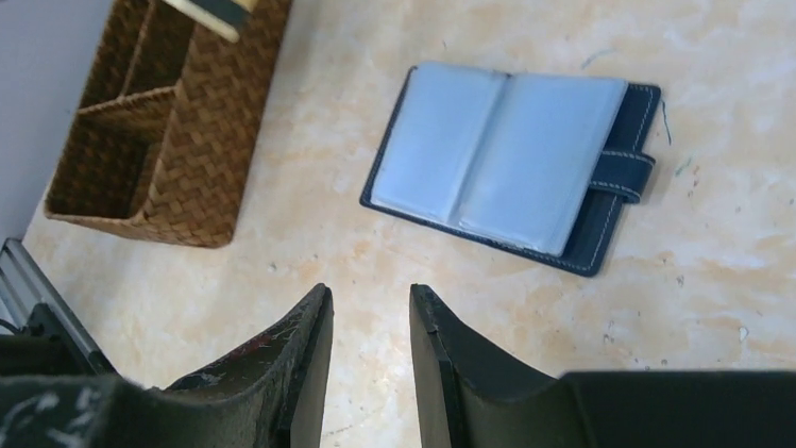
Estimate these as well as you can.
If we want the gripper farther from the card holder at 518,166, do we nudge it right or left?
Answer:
left
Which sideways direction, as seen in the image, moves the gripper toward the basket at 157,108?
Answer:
left
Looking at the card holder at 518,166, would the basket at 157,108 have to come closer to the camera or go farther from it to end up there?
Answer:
closer
